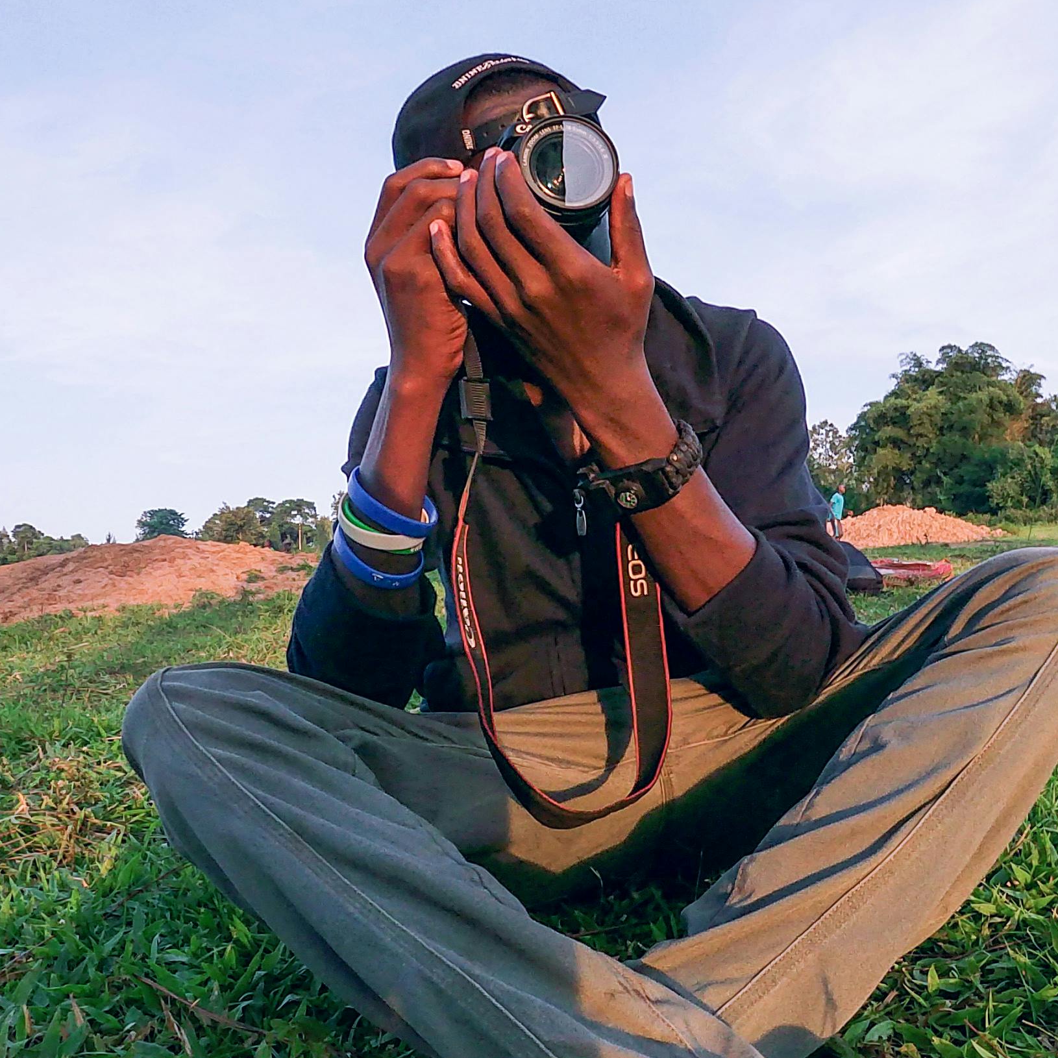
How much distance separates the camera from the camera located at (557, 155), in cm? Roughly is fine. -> 132 centimeters.
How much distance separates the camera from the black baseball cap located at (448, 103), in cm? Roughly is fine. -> 157 centimeters.
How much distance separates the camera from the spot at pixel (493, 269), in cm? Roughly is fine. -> 136 centimeters.
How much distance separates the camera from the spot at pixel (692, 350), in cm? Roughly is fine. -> 160 centimeters.
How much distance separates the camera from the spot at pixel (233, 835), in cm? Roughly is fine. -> 125 centimeters.
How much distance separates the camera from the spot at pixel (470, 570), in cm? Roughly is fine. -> 156 centimeters.
